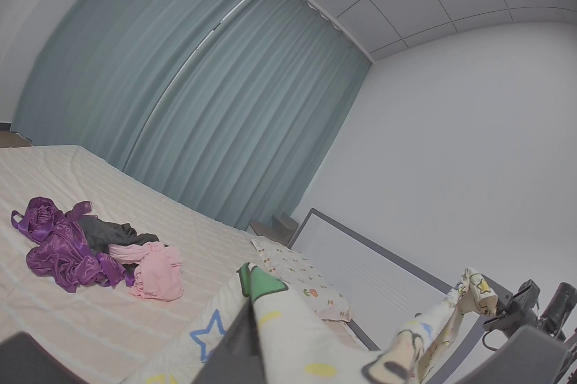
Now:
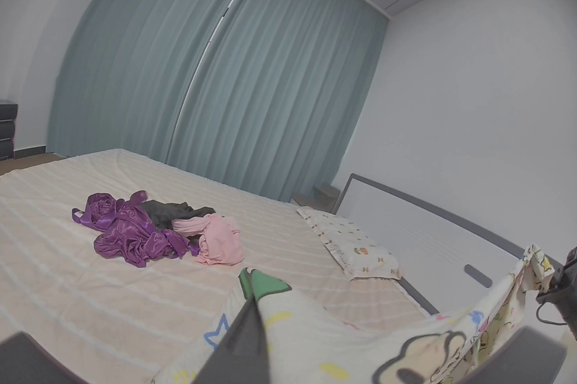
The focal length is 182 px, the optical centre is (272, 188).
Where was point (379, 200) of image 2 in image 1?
[335, 239]
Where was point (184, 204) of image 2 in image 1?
[127, 225]
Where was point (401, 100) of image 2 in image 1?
[369, 143]
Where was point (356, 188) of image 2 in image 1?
[315, 223]
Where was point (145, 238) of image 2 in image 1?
[78, 261]
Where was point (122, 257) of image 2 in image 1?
[52, 278]
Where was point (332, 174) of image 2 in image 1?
[293, 206]
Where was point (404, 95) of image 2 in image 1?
[372, 139]
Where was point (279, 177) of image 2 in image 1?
[238, 202]
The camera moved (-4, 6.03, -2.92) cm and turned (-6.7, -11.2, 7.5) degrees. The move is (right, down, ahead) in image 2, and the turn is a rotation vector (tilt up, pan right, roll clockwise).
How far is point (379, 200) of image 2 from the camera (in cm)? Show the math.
Match in image 1: (335, 239)
Lens distortion: too large to triangulate
Depth ≈ 118.0 cm
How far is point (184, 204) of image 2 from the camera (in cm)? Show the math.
Match in image 1: (127, 225)
Lens distortion: too large to triangulate
Depth ≈ 66.2 cm
